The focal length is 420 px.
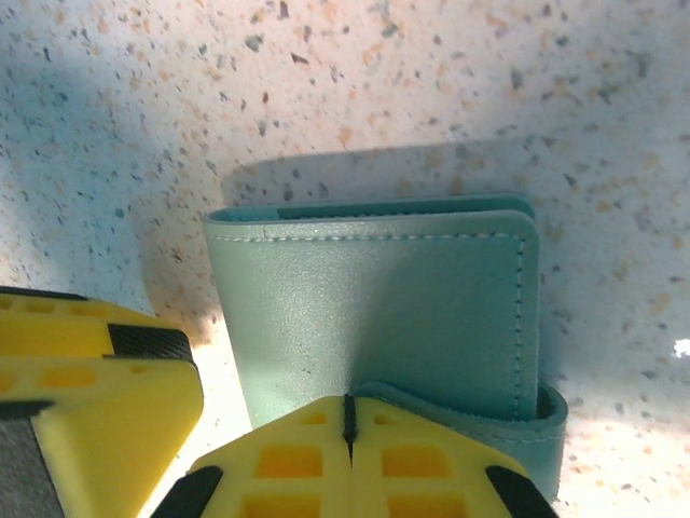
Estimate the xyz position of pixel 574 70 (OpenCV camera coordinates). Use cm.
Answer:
(4.0, -3.3, 7.3)

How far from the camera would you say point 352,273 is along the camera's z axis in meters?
0.084

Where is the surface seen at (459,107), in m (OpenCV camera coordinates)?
(0.022, -0.030, 0.082)

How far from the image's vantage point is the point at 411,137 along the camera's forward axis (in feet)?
0.288

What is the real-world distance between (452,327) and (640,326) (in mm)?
38

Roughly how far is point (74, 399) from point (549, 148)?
0.099 meters

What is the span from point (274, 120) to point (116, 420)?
2.84 inches

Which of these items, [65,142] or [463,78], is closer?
[463,78]

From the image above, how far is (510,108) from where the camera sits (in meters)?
0.079

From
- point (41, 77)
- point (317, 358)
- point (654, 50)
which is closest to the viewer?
point (654, 50)

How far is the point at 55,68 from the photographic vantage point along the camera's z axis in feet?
0.399

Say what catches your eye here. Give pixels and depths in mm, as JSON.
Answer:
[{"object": "strap", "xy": [525, 433], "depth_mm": 79}]

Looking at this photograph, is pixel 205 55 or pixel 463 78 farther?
pixel 205 55

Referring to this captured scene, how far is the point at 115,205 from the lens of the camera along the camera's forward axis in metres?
0.131

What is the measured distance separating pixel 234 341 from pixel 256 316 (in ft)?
0.042

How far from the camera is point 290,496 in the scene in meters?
0.059

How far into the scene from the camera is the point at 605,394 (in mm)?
89

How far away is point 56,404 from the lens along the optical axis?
74 millimetres
